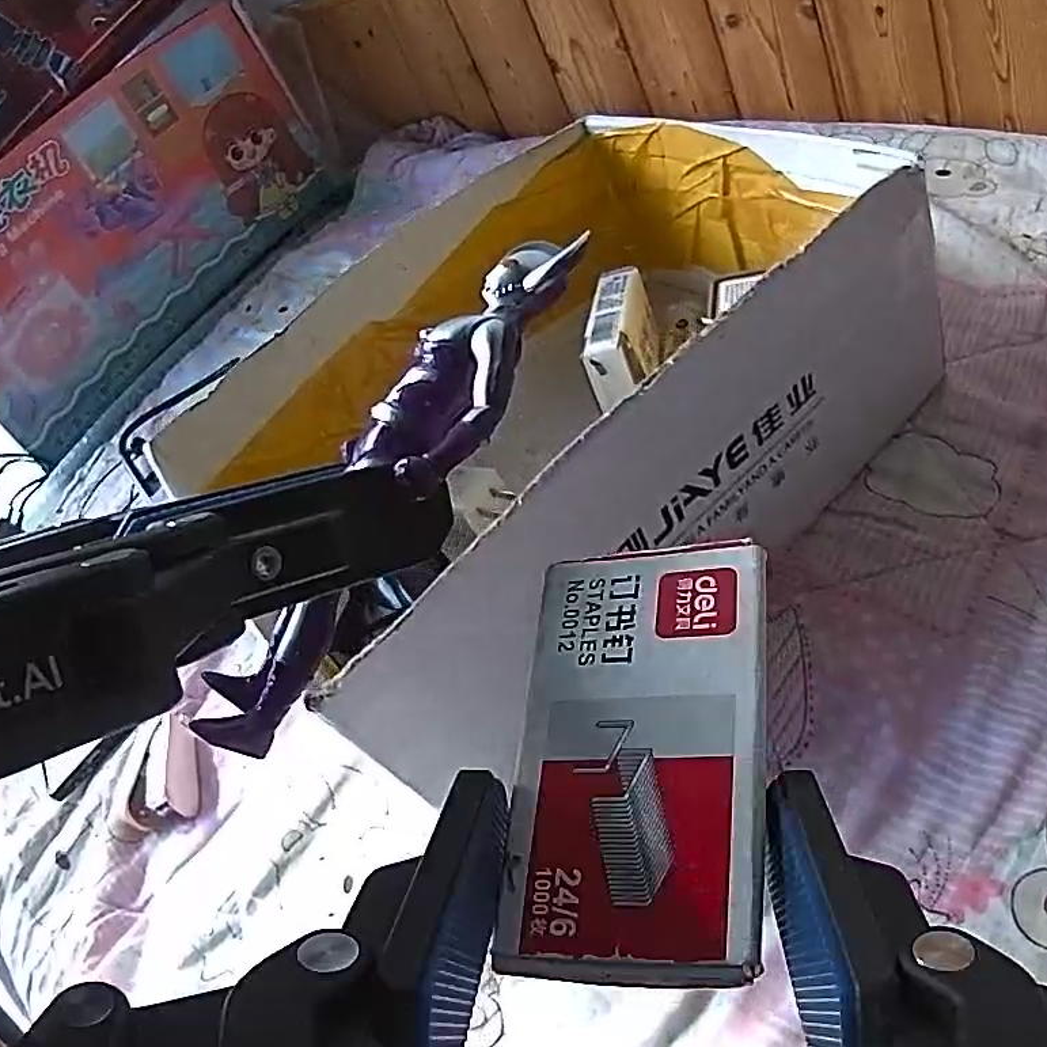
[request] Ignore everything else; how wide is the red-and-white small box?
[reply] 3.7 centimeters.
